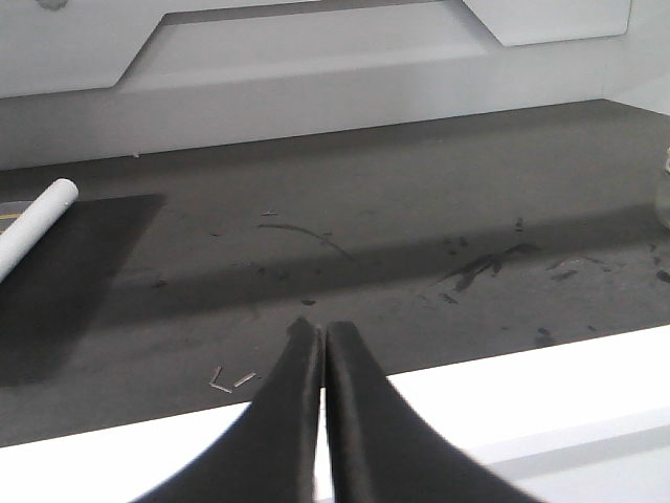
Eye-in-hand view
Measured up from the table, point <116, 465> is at 17 millimeters.
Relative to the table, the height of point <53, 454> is 19 millimeters.
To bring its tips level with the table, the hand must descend 182 millimeters.
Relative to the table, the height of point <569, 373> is 16 millimeters.
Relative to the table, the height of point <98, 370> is 0 millimeters.
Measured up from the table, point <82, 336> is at 0 millimeters.
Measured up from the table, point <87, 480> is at 16 millimeters.
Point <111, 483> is 15 millimeters above the table.
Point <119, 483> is 15 millimeters above the table.
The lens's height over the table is 260 millimeters.
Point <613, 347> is 17 millimeters above the table.
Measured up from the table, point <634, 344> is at 16 millimeters.
